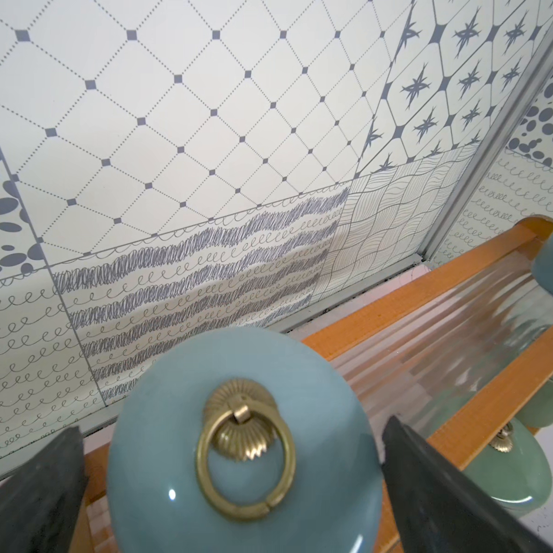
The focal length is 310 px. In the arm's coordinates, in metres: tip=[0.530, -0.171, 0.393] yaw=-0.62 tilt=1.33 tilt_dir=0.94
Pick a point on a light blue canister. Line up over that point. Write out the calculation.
Light blue canister: pixel (240, 385)
Going straight down, the gripper lands at: (236, 444)
Gap right in the picture ≈ 0.000 m
Gap up in the picture ≈ 0.007 m
Picture right, in the arm's axes = (cos(yaw), sin(yaw)) = (cos(-0.62), sin(-0.62)) = (0.814, -0.581)
Picture up, in the arm's axes = (-sin(yaw), cos(yaw)) = (0.581, 0.814)
Move = gap right × picture right + gap up × picture up = 0.000 × (0.814, -0.581) + 0.007 × (0.581, 0.814) = (0.004, 0.006) m
New position = tip + move = (0.530, -0.171) + (0.004, 0.006) = (0.534, -0.165) m
Distance to move = √(0.004² + 0.006²) = 0.007 m
Already lined up (within 0.02 m)? 0.007 < 0.02, so yes
